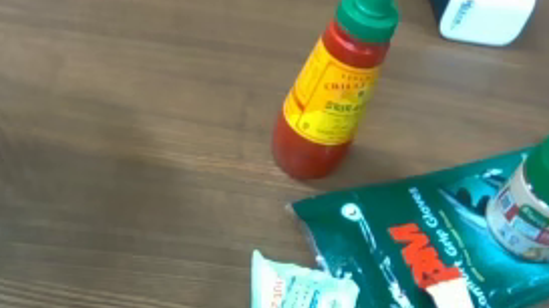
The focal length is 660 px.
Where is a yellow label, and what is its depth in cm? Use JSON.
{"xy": [324, 107], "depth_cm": 46.9}
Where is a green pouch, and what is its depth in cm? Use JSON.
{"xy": [435, 200], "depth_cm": 52.2}
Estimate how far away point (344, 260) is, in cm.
47.4
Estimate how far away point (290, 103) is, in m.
0.494
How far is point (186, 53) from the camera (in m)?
0.593
